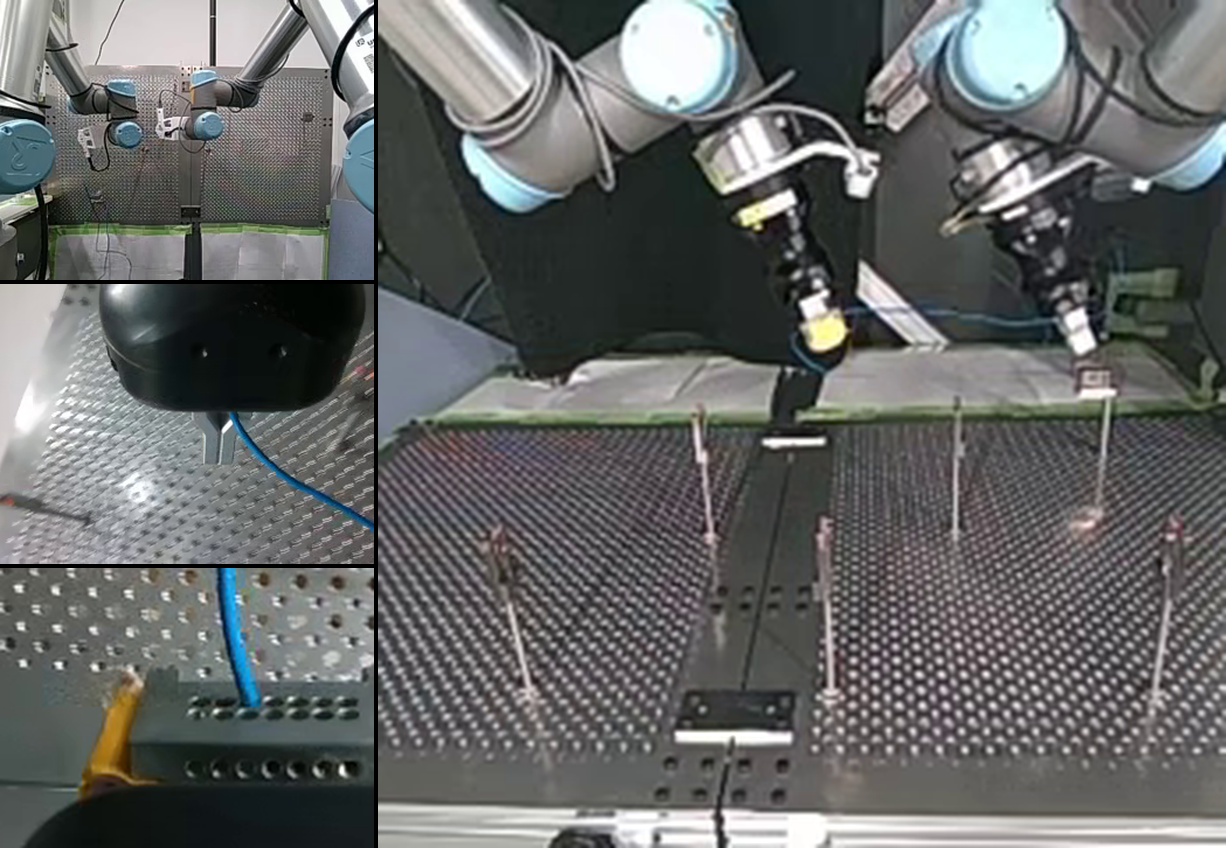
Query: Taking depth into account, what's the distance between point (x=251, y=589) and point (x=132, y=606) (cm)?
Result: Roughly 6.5 cm in a straight line.
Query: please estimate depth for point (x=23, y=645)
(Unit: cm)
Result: About 42.5 cm from the camera.
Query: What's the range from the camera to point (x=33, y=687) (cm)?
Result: It's 42.9 cm away.
